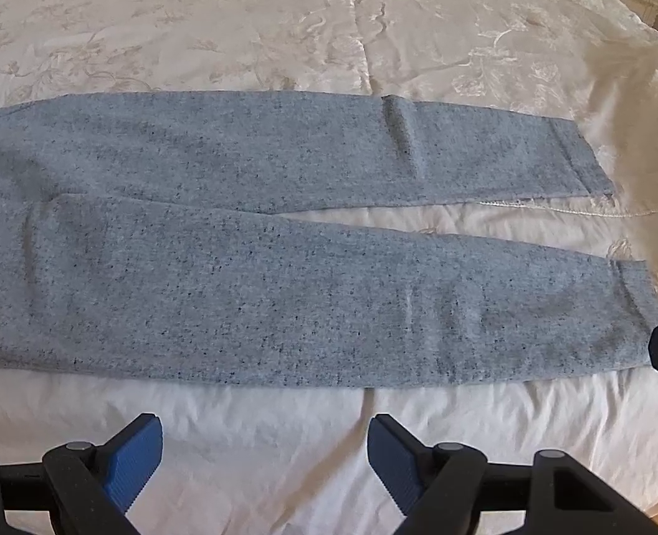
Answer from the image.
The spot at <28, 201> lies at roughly 43.4 centimetres from the camera.
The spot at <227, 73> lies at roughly 59.0 centimetres from the camera.
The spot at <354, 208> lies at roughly 47.4 centimetres from the camera.
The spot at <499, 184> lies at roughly 51.9 centimetres from the camera.
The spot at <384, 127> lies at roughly 54.6 centimetres from the camera.
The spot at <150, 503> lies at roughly 31.1 centimetres from the camera.
